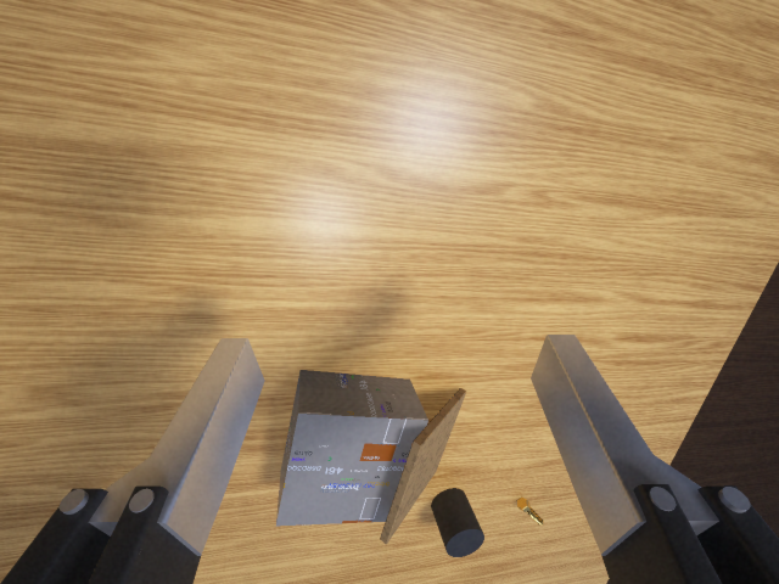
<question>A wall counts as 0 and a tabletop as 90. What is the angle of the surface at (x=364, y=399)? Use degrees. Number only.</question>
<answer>0</answer>
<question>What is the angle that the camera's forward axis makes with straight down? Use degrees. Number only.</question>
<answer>25</answer>
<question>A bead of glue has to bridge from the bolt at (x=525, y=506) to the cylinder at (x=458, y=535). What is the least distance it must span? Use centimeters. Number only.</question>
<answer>5.1</answer>
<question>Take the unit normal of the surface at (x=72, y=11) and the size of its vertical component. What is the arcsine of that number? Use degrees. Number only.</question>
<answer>90</answer>
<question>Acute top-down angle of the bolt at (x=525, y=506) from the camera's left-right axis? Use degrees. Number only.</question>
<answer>53</answer>
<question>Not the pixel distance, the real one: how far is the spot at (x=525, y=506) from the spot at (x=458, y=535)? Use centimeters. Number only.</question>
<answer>8.3</answer>
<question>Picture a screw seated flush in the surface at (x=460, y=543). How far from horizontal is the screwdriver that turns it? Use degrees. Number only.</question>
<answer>90</answer>
